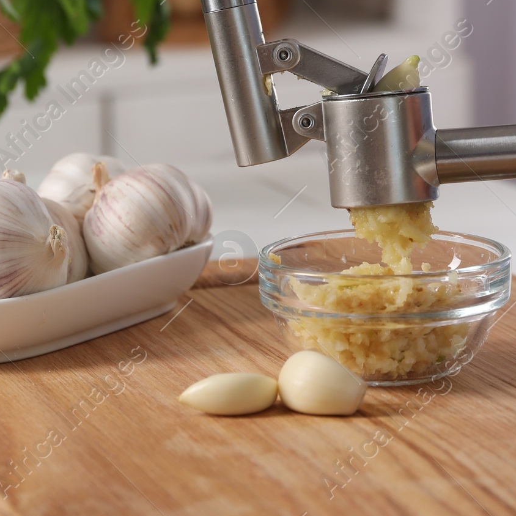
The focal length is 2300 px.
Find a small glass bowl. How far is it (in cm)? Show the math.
Position in the image: (386, 301)
Edges: (260, 296), (501, 307)
Apparent size = sqrt((501 - 260)^2 + (307 - 296)^2) = 241 px
Physical size: about 6.8 cm
Distance = focal length * physical size / apparent size = 2300 * 6.8 / 241 = 64.9 cm
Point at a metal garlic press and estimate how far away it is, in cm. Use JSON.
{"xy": [239, 49], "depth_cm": 64.6}
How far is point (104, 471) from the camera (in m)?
0.583
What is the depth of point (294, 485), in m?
0.573
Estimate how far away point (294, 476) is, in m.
0.577
